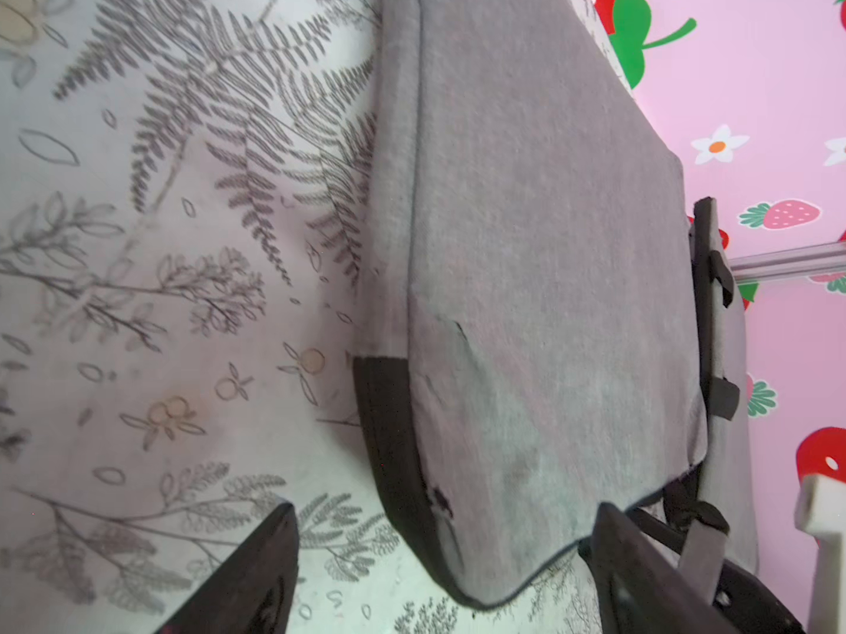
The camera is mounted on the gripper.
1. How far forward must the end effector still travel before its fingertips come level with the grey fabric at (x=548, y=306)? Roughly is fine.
I'd say 0.10 m.
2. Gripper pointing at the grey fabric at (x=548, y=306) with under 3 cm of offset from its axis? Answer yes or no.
no
